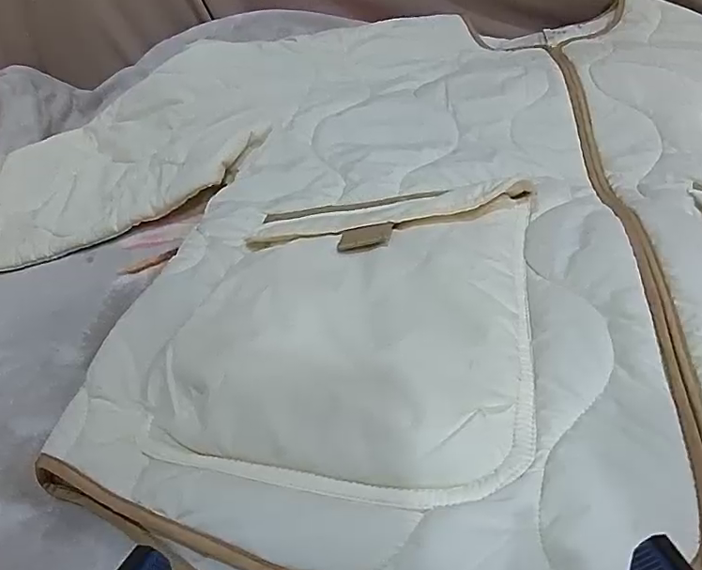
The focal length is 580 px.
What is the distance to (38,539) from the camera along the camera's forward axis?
0.629ft

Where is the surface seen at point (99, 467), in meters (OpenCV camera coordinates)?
(-0.096, 0.064, 0.195)

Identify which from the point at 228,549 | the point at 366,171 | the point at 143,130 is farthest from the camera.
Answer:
the point at 143,130

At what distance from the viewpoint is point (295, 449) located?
186 mm

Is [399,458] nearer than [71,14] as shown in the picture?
Yes

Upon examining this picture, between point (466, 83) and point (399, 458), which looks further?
point (466, 83)

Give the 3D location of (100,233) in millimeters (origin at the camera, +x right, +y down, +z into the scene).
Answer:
(-188, -44, 409)

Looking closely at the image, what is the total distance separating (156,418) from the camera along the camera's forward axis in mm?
212

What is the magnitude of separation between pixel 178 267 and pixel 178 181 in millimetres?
120

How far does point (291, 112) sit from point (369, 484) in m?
0.332

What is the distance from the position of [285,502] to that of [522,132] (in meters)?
0.294

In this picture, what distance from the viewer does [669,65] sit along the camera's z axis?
0.389 m

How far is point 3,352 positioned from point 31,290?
0.239ft

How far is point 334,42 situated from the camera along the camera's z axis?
1.672 feet

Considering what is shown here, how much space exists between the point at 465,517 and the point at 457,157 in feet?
0.831

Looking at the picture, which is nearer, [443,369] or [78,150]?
[443,369]

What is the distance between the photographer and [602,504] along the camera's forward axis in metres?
0.148

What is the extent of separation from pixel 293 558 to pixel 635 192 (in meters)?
0.274

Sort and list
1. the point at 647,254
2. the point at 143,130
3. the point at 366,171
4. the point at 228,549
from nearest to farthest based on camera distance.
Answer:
the point at 228,549
the point at 647,254
the point at 366,171
the point at 143,130

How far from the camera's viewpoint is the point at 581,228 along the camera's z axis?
0.261 m

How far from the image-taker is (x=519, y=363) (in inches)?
7.75

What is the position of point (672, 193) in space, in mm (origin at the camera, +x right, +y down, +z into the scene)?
(182, -59, 295)

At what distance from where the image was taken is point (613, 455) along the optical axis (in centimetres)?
16.1
